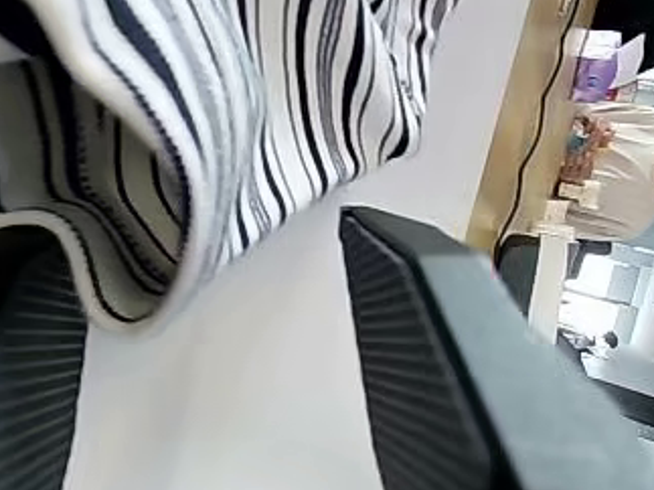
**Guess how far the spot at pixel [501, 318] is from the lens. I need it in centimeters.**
About 7 centimeters from the camera.

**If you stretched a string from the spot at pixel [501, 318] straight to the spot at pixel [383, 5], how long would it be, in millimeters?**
roughly 103 millimeters

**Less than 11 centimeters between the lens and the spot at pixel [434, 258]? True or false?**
True.

